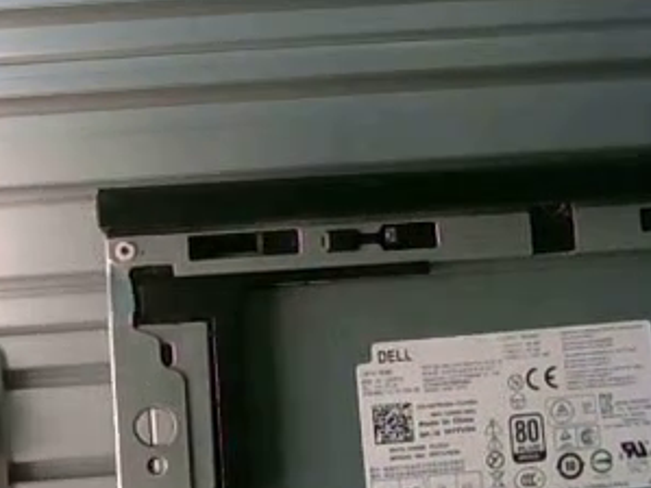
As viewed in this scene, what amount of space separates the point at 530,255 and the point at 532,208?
0.038 ft

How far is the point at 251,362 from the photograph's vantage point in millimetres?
212

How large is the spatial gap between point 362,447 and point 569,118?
23.8 centimetres

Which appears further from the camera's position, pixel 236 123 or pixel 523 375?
pixel 236 123

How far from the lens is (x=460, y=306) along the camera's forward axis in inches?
8.75

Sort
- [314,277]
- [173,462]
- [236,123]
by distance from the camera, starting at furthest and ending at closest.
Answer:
[236,123], [314,277], [173,462]

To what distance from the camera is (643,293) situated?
0.230 m

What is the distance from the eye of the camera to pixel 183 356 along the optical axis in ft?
0.651

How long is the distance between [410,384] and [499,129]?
20.7cm

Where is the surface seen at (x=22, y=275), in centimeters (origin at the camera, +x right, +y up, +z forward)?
(-13.1, -1.3, 36.0)

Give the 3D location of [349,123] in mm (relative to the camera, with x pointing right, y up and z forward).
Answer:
(10, 53, 389)

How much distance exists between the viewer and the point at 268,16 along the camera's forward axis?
388mm

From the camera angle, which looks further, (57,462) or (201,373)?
(57,462)

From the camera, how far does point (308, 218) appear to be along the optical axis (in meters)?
0.209

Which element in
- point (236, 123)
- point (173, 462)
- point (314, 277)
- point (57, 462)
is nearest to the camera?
point (173, 462)

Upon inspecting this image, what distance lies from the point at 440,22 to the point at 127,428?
26.8 centimetres

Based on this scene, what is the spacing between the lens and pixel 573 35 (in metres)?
0.408

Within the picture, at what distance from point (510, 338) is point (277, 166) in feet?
0.596

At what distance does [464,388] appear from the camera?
0.220 metres

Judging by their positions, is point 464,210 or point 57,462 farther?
point 57,462

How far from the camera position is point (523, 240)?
0.711 feet

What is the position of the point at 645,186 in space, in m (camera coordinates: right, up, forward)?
(0.077, 0.014, 0.222)
